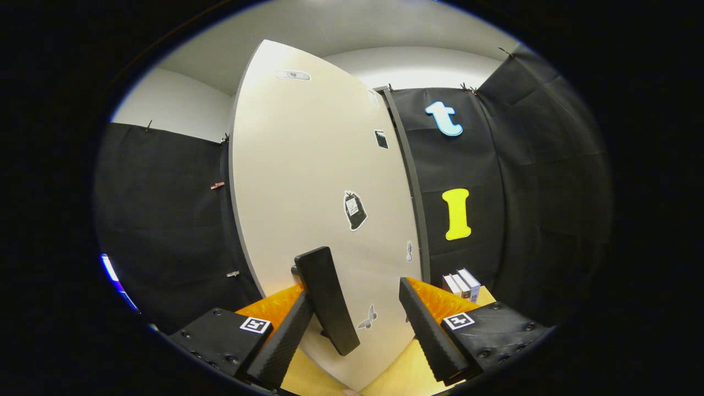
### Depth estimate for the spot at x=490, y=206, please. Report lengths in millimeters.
802 mm

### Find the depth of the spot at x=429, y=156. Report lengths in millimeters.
862 mm

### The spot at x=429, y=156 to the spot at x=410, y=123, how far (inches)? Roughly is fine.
9 in

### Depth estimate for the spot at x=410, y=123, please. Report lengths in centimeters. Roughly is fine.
87 cm

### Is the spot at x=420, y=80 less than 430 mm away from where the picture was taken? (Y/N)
N

